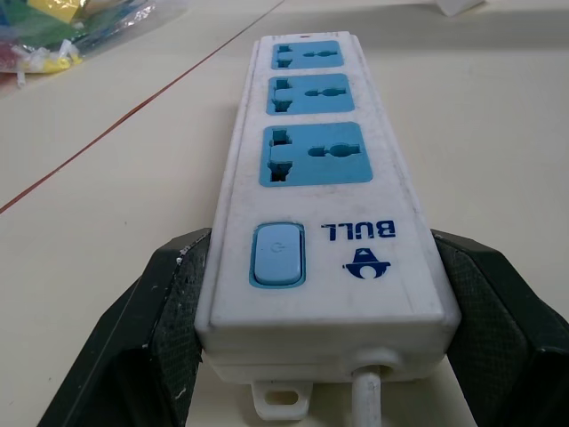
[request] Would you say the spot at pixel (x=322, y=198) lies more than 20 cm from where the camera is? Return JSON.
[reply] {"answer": false}
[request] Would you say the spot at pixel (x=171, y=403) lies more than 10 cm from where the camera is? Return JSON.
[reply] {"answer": false}
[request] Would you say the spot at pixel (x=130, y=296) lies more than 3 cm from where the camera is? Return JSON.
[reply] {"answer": true}
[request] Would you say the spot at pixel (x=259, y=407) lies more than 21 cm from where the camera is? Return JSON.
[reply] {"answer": false}
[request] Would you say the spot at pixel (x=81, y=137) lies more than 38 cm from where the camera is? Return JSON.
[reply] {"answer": false}
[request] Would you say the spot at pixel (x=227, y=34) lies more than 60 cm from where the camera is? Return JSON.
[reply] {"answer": false}
